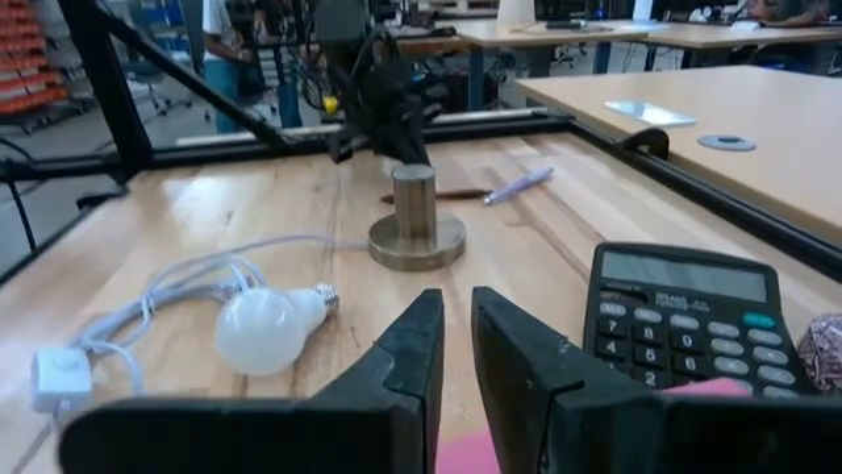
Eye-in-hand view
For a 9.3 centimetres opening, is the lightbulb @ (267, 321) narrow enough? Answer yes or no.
Yes.
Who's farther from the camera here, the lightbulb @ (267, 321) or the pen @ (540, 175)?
pen
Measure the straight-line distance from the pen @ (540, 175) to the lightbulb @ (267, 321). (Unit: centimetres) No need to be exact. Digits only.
41
